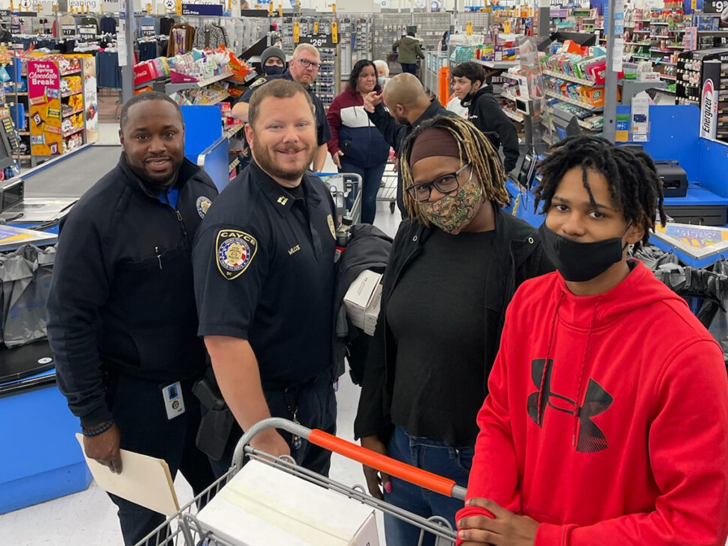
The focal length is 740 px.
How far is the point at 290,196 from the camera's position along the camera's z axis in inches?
75.2

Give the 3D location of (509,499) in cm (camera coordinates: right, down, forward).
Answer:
(25, 39, 129)

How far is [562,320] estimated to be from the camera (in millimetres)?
1207

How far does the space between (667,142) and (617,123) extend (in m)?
0.61

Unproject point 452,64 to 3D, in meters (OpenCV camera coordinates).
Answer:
(1.58, -3.70, 13.11)

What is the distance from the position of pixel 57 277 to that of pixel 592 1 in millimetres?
21555

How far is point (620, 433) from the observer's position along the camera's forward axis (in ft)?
3.70

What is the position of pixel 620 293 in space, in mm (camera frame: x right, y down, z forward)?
(398, 31, 1149)

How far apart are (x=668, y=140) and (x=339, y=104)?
8.97 ft

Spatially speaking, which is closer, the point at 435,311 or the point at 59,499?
the point at 435,311

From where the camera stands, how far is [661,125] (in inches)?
236

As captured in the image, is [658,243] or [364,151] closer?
[658,243]

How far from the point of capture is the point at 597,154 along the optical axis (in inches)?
46.7

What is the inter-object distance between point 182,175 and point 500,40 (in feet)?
34.0

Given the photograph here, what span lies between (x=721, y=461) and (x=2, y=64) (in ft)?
35.0

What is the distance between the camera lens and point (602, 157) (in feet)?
3.87

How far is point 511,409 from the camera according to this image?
4.27ft

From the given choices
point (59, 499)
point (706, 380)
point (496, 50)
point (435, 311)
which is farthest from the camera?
point (496, 50)

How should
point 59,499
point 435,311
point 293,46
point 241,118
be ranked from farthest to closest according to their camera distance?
point 293,46, point 241,118, point 59,499, point 435,311

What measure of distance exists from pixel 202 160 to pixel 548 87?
12.8ft

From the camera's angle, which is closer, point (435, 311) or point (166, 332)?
point (435, 311)

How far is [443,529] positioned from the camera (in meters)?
1.38

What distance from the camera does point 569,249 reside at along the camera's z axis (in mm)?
1152
